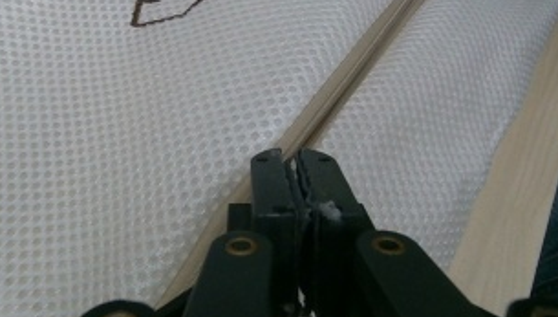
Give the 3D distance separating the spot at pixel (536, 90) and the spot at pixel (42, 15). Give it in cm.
23.5 cm.
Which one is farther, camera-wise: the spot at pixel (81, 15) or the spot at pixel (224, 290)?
The spot at pixel (81, 15).
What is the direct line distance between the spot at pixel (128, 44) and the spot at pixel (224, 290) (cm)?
13.6 cm.
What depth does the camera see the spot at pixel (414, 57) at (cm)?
18.5 cm.
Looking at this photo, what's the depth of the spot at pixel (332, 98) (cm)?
16.9 cm.
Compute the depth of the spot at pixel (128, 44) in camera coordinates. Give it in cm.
16.5 cm.
